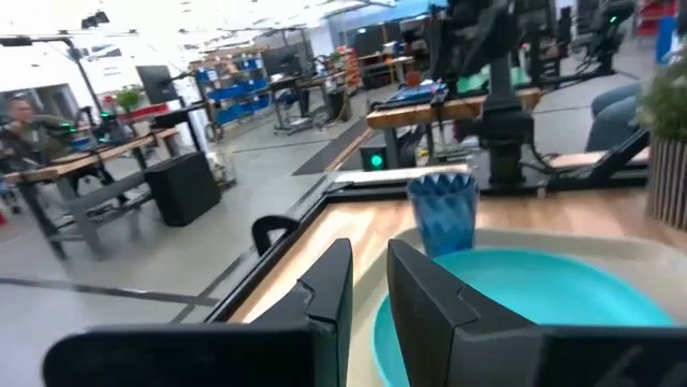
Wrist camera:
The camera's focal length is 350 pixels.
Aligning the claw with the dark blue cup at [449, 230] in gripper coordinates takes 12 cm right and 14 cm down.
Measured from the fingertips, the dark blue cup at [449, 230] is 35 cm away.
